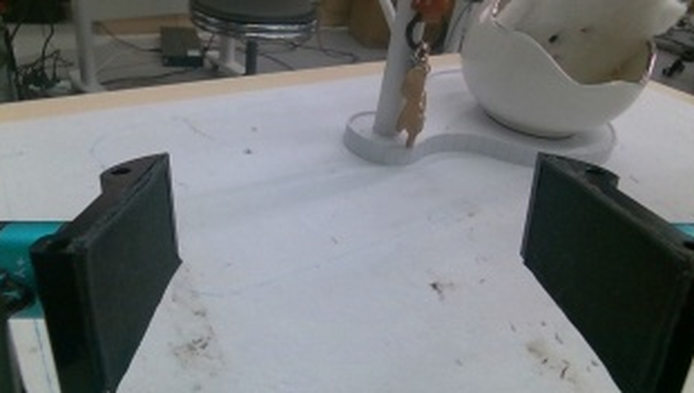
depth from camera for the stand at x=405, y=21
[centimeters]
30.6 cm

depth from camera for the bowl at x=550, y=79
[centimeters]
33.5 cm

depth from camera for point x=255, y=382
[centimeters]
18.3 cm

